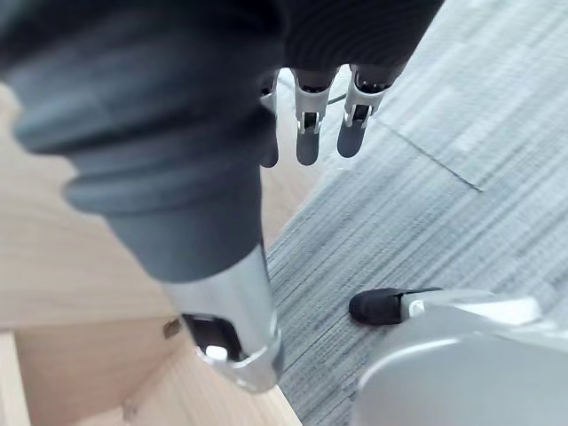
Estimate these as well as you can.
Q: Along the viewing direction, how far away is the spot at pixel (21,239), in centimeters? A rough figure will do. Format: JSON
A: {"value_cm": 27}
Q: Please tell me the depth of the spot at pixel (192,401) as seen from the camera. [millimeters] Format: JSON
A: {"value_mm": 613}
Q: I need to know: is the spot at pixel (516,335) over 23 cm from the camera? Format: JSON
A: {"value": false}
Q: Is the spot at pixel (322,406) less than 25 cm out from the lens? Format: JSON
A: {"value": false}
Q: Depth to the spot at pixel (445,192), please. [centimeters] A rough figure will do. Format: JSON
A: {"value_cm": 57}
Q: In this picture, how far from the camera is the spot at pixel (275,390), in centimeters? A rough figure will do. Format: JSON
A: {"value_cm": 60}
